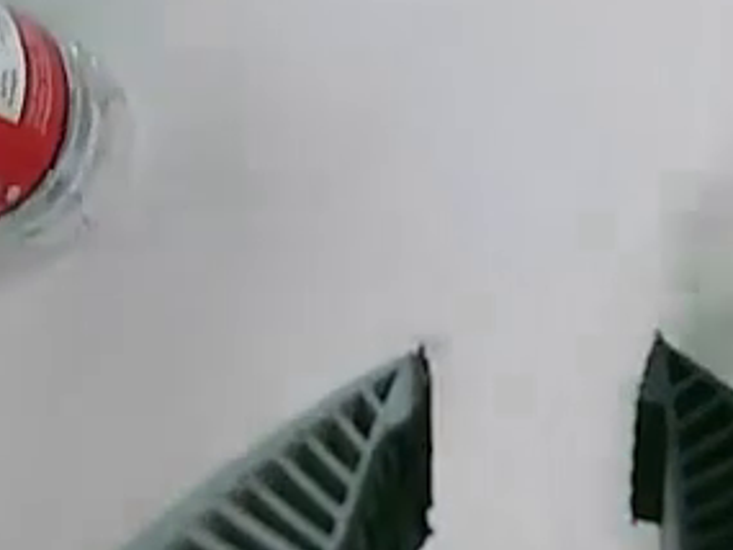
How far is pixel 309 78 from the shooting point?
28.0 cm

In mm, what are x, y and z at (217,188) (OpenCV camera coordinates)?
(-36, -21, 287)

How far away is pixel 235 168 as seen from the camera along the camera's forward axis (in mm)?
285

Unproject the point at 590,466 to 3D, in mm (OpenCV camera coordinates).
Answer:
(50, 43, 264)

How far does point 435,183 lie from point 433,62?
2.9cm

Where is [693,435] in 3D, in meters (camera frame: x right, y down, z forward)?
(0.031, 0.015, 0.111)

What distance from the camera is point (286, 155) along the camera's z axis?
282mm

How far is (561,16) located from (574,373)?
0.270 feet

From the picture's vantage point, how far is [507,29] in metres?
0.268

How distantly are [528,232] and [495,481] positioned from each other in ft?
0.187

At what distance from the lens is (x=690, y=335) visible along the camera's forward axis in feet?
0.851

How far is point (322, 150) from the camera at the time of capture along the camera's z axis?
279mm

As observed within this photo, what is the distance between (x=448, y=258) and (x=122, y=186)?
0.274 feet

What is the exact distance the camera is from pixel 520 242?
0.885ft

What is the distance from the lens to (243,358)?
28.7cm

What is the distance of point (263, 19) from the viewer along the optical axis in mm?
283

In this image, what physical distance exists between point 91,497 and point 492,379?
4.08 inches

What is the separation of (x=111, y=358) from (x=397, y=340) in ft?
0.236
